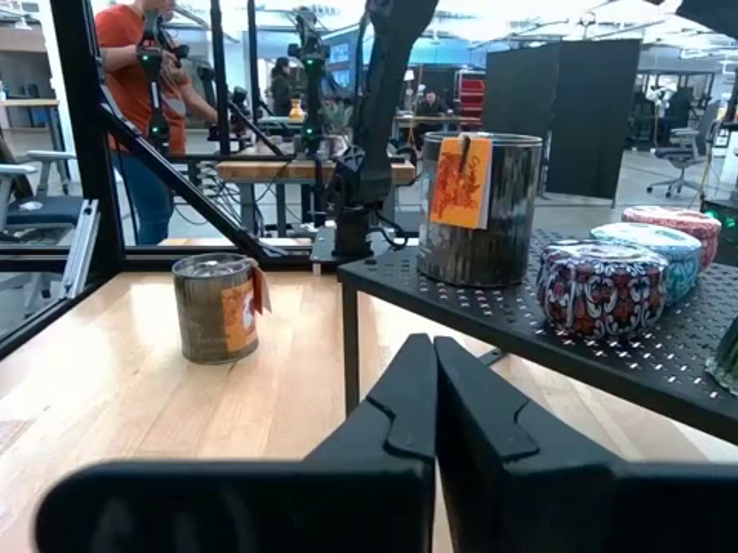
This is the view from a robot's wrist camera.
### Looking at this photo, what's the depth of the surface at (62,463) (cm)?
about 36.6 centimeters

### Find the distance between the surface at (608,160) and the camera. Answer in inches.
about 128.3 inches

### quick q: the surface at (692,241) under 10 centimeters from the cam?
no

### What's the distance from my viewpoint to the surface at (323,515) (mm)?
about 34 millimeters

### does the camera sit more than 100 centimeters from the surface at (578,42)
yes

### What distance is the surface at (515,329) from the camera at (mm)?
about 274 millimeters

